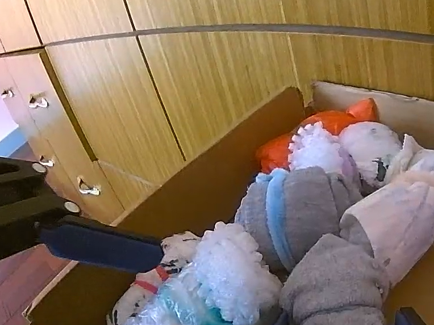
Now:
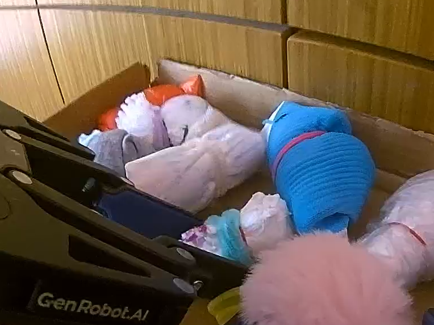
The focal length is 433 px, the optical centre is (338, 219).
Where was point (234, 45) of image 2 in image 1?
[415, 64]
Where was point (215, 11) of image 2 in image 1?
[391, 27]
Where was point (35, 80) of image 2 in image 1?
[135, 114]
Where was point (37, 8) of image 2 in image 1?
[135, 34]
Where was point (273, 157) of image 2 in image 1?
out of view
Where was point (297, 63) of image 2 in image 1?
out of view
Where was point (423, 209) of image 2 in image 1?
out of view
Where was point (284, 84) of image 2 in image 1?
out of view
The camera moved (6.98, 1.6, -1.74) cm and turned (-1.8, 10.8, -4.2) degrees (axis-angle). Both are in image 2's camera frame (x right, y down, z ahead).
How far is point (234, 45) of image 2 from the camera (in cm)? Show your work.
In image 1: (415, 64)
Lens distortion: too large to triangulate
Depth ≈ 24.4 cm
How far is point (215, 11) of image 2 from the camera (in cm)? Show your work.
In image 1: (391, 27)
Lens distortion: too large to triangulate
Depth ≈ 23.2 cm
